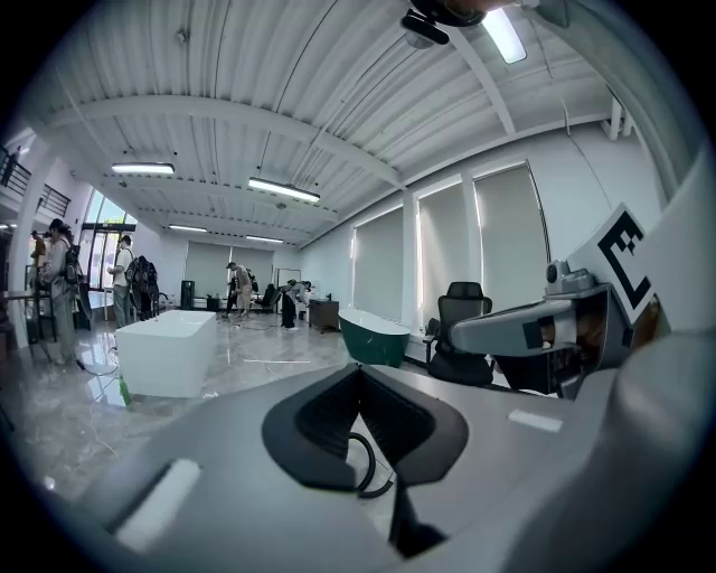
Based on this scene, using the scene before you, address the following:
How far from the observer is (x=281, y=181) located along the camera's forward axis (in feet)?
8.830

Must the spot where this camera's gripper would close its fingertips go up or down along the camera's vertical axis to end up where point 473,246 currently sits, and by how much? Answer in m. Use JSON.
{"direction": "up", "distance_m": 0.507}

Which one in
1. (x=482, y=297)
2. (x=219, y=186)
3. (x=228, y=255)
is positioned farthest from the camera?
(x=228, y=255)

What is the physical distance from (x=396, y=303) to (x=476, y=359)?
172.6cm

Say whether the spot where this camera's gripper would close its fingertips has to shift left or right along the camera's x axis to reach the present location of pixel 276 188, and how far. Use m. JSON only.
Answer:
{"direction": "left", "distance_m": 1.269}

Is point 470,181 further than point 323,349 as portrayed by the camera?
No

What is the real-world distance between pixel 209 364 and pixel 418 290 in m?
3.084

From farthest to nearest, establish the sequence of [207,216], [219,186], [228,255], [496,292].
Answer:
[228,255] > [207,216] > [219,186] > [496,292]

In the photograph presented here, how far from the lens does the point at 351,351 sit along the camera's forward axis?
7.950 ft

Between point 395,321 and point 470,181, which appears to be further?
point 395,321

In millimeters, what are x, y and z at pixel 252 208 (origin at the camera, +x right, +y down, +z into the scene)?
(-2666, -1955, 3754)

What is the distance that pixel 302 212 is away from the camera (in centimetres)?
355.9

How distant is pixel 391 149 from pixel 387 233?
1.509 m

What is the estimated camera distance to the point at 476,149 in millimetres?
1407

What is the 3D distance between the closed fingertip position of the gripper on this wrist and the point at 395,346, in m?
2.103

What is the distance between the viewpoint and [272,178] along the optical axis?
2.567 metres

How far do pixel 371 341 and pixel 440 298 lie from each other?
3.326 feet

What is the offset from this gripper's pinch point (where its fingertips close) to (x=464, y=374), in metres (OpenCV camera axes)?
(0.803, 0.617, 0.918)

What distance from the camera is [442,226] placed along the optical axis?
7.283 ft

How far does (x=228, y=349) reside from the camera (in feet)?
7.290

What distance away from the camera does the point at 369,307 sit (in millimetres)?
3483

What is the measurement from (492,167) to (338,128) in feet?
6.482

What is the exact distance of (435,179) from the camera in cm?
211.9

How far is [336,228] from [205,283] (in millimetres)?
4640

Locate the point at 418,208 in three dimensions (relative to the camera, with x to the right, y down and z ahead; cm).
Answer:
(105.4, -124.7, 254.8)

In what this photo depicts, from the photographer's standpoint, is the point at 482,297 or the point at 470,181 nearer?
the point at 482,297

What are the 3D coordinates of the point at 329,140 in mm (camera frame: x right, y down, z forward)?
(-322, -1805, 1721)
